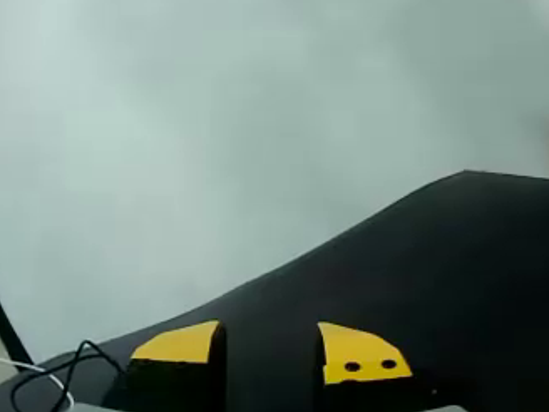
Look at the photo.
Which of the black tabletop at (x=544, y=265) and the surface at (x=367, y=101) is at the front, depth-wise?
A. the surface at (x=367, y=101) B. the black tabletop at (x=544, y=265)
B
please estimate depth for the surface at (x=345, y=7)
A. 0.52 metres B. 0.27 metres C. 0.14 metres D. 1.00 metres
A
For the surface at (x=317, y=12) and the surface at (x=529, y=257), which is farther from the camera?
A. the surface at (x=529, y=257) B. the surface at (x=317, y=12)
B
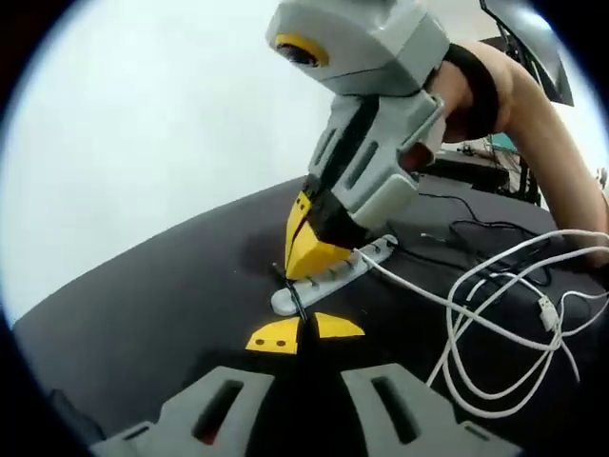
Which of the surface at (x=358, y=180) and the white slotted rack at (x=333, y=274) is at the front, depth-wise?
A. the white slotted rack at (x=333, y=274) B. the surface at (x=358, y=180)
B
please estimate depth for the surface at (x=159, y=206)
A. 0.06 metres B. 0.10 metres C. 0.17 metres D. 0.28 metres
D
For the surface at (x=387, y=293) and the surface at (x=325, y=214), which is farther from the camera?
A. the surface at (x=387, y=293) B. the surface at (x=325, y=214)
A
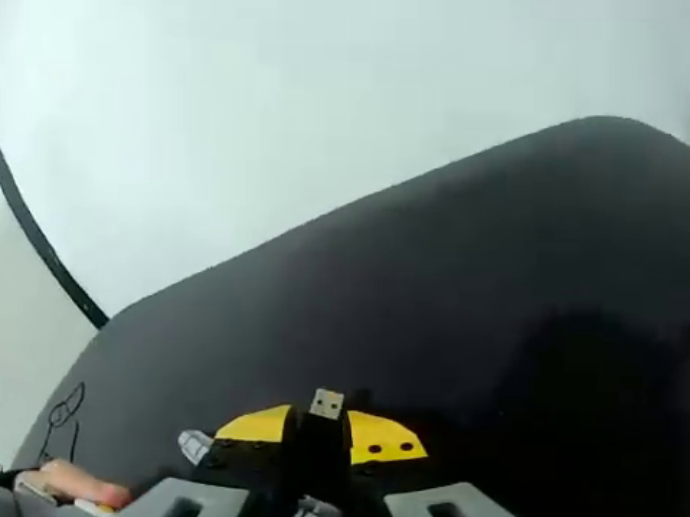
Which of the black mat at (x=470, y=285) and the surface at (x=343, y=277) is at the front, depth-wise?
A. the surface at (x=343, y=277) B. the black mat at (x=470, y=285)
B
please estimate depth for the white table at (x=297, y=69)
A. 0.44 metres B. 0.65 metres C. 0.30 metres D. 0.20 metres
C
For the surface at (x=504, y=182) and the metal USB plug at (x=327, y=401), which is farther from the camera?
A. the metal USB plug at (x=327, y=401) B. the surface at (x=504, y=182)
B
